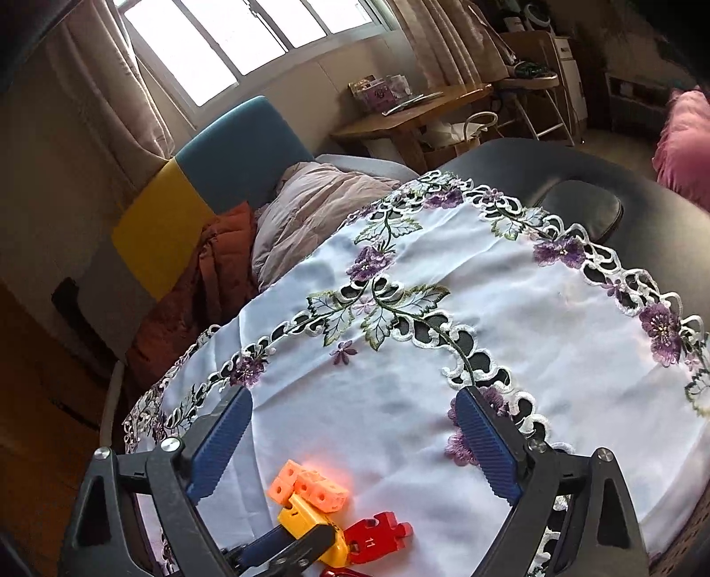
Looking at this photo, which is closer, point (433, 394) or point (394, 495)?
point (394, 495)

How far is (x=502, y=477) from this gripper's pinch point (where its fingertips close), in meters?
0.081

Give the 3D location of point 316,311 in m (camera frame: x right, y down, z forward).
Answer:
(-0.046, 0.001, 0.334)

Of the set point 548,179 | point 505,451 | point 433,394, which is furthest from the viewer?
point 548,179

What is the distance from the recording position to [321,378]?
0.875 feet

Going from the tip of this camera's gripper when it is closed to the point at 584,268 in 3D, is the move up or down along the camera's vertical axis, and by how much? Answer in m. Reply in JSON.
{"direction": "up", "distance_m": 0.076}

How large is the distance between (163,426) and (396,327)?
406mm

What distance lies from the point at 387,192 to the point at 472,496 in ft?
1.613

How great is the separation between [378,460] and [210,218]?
0.866 m

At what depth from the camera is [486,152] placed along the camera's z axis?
1.286 feet

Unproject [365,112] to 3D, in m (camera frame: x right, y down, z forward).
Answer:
(0.056, -0.891, 0.994)

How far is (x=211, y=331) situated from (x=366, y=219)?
14.13 inches

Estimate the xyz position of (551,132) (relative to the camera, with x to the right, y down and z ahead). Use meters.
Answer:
(1.224, -1.098, 1.076)

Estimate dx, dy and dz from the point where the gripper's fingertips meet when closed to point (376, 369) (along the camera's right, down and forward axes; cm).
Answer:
(2.0, 1.7, 11.5)

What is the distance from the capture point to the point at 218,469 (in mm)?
72

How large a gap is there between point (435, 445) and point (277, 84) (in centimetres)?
134.4

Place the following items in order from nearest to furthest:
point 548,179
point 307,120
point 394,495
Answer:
point 394,495, point 548,179, point 307,120

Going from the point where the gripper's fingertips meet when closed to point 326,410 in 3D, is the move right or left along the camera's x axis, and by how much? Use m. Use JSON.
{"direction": "left", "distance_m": 0.026}

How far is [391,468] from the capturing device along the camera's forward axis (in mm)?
180

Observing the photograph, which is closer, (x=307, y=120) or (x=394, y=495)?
(x=394, y=495)

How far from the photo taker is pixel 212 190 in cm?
74.2

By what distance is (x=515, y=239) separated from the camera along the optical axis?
0.250m

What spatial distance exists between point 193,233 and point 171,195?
0.161m

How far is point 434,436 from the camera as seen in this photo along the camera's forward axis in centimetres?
18.0

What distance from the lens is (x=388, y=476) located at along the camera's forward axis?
0.577 feet

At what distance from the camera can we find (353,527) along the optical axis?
0.146 metres

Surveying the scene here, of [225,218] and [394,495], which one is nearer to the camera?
[394,495]
